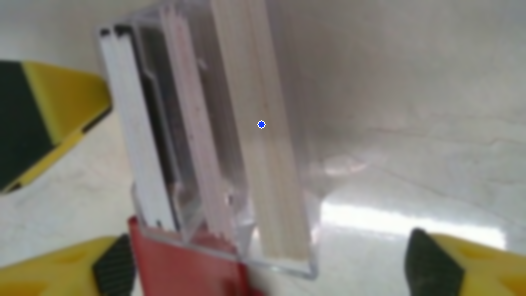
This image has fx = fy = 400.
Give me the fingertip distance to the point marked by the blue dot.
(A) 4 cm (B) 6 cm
A
